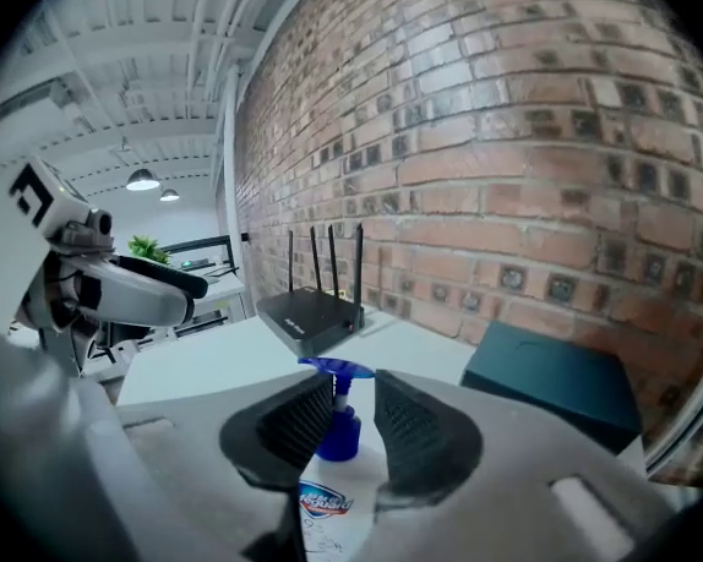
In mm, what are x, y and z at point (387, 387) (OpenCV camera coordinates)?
(20, 59, 93)

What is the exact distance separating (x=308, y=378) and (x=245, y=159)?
1.818 metres

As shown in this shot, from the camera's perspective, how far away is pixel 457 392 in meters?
0.074

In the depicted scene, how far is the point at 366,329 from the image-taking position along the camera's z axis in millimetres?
401

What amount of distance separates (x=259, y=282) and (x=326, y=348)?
1.467 meters

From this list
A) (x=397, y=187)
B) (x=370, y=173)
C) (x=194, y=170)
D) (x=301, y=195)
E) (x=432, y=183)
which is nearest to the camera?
(x=432, y=183)

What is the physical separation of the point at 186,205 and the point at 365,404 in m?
6.502

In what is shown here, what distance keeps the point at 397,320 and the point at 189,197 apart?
644.4cm

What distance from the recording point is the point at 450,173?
275mm

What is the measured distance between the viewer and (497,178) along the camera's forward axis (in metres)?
0.219

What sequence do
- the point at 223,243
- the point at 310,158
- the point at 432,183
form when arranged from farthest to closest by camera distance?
1. the point at 223,243
2. the point at 310,158
3. the point at 432,183

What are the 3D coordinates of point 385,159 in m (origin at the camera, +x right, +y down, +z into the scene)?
(0.075, -0.272, 0.366)

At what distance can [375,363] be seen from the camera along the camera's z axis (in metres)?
0.301

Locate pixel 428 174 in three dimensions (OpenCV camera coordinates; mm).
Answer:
(145, -202, 306)

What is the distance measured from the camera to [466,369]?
18.9 cm

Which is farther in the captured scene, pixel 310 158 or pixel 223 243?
pixel 223 243

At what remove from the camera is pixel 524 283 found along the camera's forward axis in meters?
0.226

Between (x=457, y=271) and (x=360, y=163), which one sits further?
(x=360, y=163)

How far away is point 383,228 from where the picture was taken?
419 millimetres

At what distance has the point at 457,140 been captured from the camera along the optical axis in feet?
0.804

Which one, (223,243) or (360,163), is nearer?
(360,163)

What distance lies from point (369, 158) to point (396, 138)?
8.6cm

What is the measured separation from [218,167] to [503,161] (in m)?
4.612
